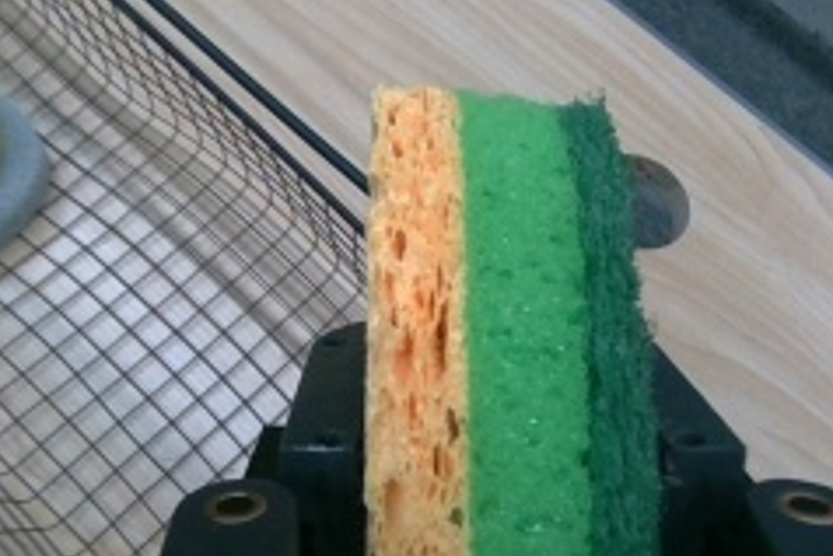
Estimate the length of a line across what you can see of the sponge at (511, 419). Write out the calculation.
Actual span ≈ 2.6 cm
Edge pixels: (369, 419), (652, 419)
Span in pixels = 652 − 369 = 283 px
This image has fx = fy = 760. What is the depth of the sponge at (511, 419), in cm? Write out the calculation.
Depth = focal length × actual span / span in pixels = 760 × 2.6 / 283 = 7.0 cm
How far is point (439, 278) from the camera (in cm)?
7.4
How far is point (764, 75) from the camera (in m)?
1.210
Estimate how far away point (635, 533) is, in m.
0.067
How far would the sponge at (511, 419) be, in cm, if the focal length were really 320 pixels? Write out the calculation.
Depth = focal length × actual span / span in pixels = 320 × 2.6 / 283 = 2.9 cm
